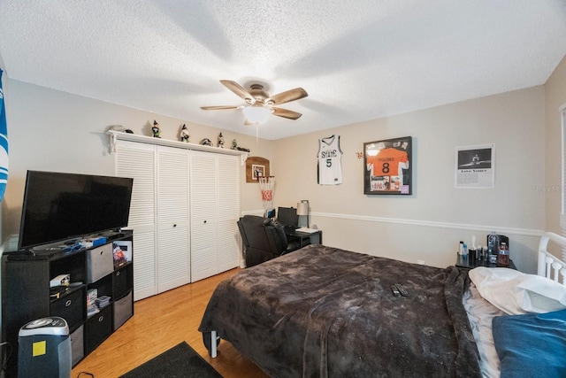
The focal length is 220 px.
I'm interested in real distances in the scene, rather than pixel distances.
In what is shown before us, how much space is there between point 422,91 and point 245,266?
12.3 feet

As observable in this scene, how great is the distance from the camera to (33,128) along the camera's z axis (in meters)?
2.17

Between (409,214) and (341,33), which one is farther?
(409,214)

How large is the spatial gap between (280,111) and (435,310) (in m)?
2.11

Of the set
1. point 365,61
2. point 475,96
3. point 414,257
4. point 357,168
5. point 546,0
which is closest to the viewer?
point 546,0

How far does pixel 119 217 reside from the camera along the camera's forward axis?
2453 mm

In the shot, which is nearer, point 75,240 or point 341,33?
point 341,33

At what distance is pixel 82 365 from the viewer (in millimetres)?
1811

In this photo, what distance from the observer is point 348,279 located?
186 cm

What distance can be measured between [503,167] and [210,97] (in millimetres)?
3402

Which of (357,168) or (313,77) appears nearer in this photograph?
(313,77)

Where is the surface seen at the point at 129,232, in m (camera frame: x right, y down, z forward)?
(-1.77, 0.50, 2.53)

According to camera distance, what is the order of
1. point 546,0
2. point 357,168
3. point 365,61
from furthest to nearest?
1. point 357,168
2. point 365,61
3. point 546,0

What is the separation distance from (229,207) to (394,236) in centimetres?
271

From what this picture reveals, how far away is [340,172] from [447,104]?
1.66m

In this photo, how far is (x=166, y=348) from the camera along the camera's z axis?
1.99 meters

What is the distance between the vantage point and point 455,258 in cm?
273

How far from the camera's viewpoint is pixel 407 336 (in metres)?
1.13

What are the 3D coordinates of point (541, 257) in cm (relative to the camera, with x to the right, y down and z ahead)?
(194, 51, 164)

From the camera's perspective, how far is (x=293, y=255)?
2.51 m

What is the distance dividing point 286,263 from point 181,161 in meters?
2.19

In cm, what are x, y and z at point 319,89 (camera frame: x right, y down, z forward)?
(39, -106, 234)

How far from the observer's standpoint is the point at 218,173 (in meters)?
3.74
